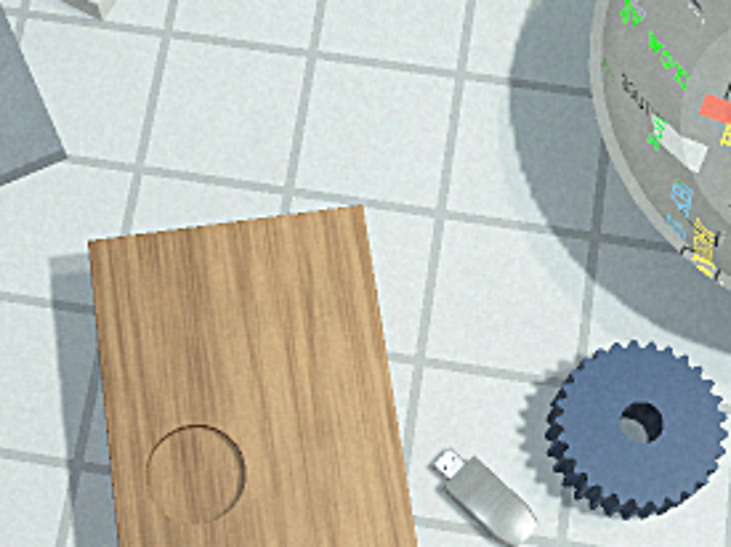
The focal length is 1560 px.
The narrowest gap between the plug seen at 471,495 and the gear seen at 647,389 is 13 millimetres.
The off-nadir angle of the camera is 18°.
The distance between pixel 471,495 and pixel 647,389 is 61 millimetres.
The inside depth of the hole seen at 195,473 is 4 millimetres.
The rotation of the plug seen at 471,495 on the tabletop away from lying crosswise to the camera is 44°.
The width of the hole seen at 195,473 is 29 millimetres.
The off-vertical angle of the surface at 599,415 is 90°.
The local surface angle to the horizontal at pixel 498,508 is 0°.
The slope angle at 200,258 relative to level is 0°.
